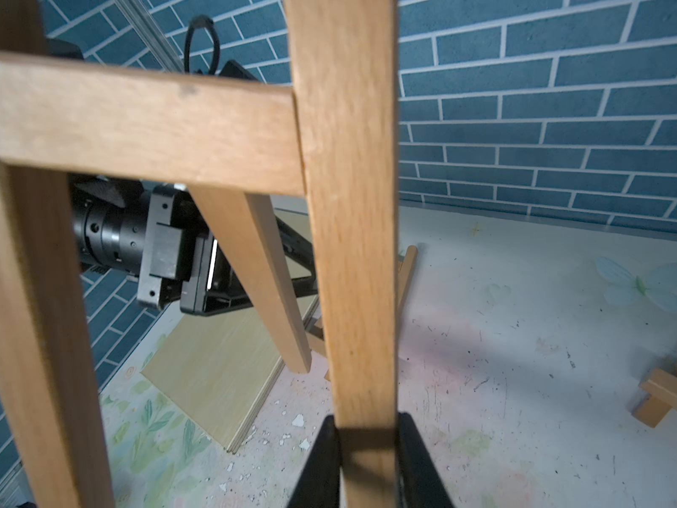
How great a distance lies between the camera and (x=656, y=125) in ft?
1.10

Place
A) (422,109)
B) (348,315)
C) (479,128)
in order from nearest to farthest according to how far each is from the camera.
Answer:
1. (348,315)
2. (479,128)
3. (422,109)

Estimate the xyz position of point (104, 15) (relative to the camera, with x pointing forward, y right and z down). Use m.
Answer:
(0.627, -0.464, -0.444)

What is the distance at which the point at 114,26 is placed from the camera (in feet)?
2.10

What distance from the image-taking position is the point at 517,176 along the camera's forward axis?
492mm

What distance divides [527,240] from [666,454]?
0.31 m

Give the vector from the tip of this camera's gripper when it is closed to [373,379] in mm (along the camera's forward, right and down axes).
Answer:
(-19, 1, -23)

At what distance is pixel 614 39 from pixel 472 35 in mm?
161

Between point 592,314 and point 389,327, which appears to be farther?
point 592,314

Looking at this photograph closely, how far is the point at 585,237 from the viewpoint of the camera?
0.45 meters

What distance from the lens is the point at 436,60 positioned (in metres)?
0.44

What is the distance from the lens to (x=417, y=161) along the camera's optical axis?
59.3cm

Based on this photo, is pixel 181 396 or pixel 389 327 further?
pixel 181 396

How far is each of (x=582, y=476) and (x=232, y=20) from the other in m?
0.85

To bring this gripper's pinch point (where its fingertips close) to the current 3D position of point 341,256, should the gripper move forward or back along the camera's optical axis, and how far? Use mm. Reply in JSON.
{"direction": "back", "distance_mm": 29}

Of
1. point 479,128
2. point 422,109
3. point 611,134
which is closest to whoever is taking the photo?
point 611,134

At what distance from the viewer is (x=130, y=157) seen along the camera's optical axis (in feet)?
0.22

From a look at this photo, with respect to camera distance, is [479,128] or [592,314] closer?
[592,314]

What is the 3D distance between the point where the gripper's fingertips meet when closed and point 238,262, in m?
0.09

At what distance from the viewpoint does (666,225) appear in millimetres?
418

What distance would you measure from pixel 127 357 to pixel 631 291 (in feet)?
3.45

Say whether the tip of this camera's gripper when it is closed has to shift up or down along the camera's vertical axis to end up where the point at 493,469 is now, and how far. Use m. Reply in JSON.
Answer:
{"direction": "down", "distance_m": 0.199}

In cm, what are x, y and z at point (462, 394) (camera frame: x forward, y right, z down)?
(39.6, 18.1, 19.1)

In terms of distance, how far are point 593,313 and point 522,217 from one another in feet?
0.69

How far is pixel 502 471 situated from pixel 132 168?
454 millimetres

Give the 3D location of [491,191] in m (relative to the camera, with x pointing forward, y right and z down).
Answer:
(0.545, 0.304, -0.115)

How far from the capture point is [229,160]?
6.3 cm
